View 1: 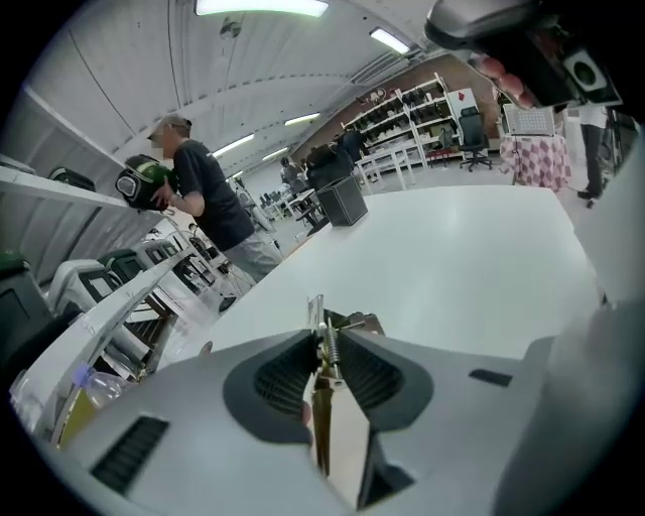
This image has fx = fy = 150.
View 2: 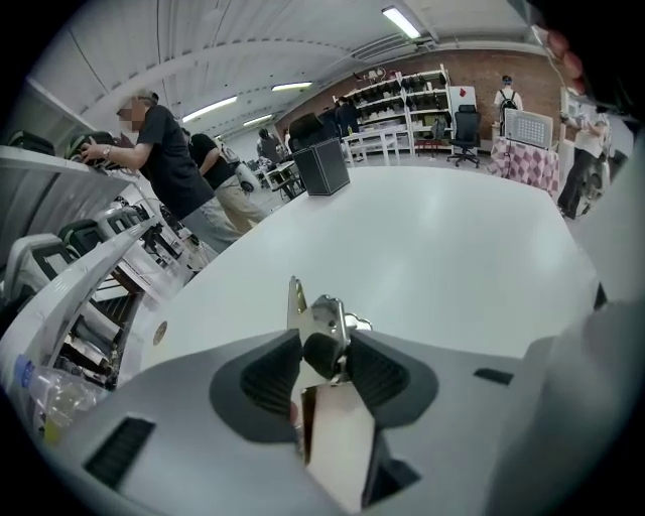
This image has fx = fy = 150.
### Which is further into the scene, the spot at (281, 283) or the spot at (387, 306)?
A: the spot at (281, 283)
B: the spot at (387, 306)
A: the spot at (281, 283)

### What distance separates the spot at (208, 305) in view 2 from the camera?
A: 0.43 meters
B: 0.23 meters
B: 0.23 meters

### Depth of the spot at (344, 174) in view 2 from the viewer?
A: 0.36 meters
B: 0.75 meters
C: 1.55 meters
A: 0.36 meters

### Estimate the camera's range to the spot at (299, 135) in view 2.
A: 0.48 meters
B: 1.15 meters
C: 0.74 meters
B: 1.15 meters

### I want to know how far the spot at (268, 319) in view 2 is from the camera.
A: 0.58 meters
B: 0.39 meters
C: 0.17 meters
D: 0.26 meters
C: 0.17 meters

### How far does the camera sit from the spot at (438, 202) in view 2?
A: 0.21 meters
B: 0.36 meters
A: 0.21 meters

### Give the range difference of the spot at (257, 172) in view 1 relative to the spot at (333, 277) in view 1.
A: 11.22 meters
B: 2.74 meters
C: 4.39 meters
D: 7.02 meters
C: 4.39 meters

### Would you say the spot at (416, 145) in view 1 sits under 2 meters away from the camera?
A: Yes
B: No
B: No

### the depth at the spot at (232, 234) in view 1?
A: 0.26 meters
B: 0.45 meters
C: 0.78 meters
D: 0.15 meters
C: 0.78 meters

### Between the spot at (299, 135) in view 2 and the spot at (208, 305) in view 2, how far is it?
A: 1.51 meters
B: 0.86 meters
A: 1.51 meters

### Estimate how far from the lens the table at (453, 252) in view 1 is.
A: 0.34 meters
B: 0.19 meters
B: 0.19 meters

